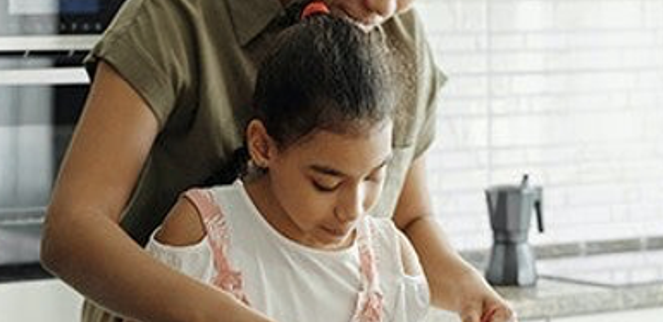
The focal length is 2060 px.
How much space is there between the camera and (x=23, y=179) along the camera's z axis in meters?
3.79

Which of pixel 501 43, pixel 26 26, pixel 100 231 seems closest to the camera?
pixel 100 231

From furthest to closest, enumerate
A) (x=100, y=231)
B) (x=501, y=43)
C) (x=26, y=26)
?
(x=501, y=43) > (x=26, y=26) > (x=100, y=231)

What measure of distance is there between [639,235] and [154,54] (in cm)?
279

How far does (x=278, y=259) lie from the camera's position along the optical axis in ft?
7.93

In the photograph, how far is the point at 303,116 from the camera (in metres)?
2.32

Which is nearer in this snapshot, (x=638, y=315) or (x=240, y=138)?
(x=240, y=138)

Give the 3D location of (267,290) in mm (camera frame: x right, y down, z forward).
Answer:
(-74, 150, 2399)

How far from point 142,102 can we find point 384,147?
292 millimetres

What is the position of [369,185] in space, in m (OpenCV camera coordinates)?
(0.04, 0.03, 2.36)

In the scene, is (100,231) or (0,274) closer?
(100,231)

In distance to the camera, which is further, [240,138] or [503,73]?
[503,73]

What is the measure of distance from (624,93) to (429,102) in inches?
90.6

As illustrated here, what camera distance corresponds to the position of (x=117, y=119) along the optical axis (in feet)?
7.80

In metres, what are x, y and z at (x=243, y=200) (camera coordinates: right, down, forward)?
(-0.10, 0.05, 2.43)

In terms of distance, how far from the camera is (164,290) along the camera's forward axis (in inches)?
87.6

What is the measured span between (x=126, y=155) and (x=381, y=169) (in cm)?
29

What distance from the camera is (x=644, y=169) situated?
16.4ft

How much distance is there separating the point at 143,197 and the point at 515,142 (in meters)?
2.34

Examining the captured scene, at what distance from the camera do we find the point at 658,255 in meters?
4.78

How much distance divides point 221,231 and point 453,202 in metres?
2.31

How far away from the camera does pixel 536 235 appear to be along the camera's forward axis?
15.8ft

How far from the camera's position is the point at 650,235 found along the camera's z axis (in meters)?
5.03
